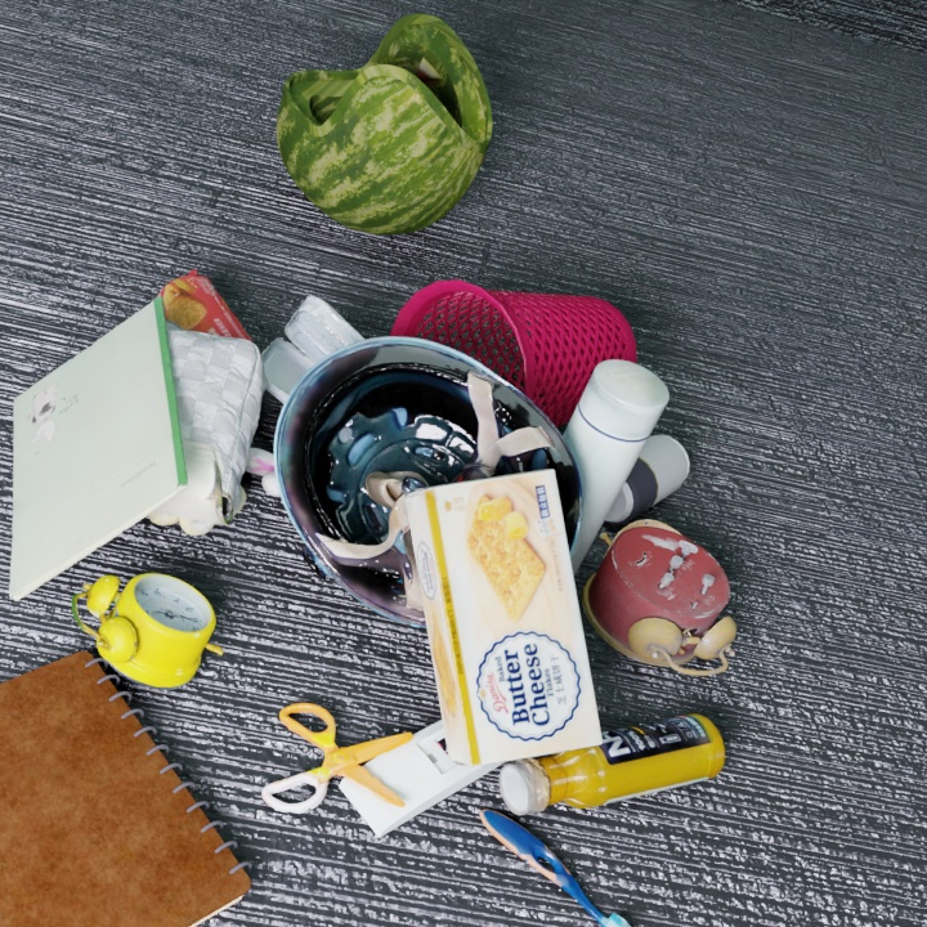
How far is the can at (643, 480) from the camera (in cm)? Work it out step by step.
Endpoints: (668, 435), (620, 525)
Actual size: about 10.4 cm
Size in the image = sqrt((668 - 620)^2 + (525 - 435)^2) = 102 px
Focal length: about 1180 px
Distance from the camera = focal length * actual size / size in the image = 1180 * 10.4 / 102 = 120.3 cm
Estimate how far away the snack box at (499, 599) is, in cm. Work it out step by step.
Endpoints: (478, 479), (527, 757)
Actual size: about 21.1 cm
Size in the image = sqrt((527 - 478)^2 + (757 - 479)^2) = 282 px
Distance from the camera = focal length * actual size / size in the image = 1180 * 21.1 / 282 = 88.3 cm
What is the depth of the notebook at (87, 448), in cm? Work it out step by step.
Endpoints: (157, 298), (13, 598)
Actual size: about 28.3 cm
Size in the image = sqrt((157 - 13)^2 + (598 - 298)^2) = 333 px
Distance from the camera = focal length * actual size / size in the image = 1180 * 28.3 / 333 = 100.3 cm
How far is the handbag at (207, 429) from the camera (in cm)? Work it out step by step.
Endpoints: (218, 335), (198, 535)
Actual size: about 17.7 cm
Size in the image = sqrt((218 - 198)^2 + (535 - 335)^2) = 201 px
Distance from the camera = focal length * actual size / size in the image = 1180 * 17.7 / 201 = 103.9 cm
